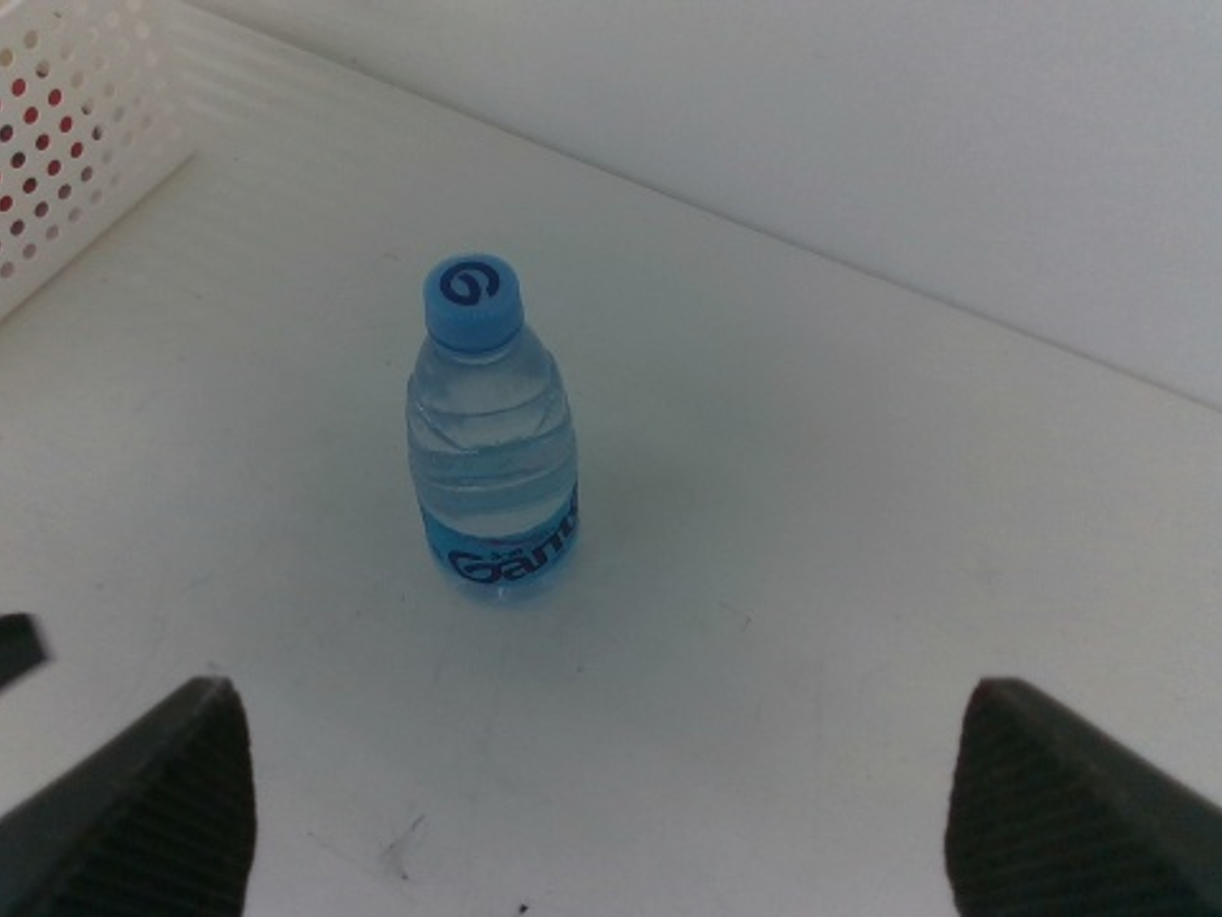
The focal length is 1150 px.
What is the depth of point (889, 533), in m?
0.507
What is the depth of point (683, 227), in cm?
63.0
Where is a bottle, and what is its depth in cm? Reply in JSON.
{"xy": [492, 421], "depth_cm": 40.3}
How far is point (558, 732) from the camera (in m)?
0.453
